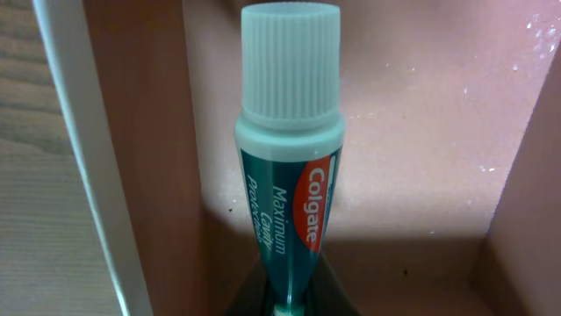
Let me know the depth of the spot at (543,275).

14.9 cm

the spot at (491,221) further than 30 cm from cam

nope

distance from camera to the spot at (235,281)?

19.3 cm

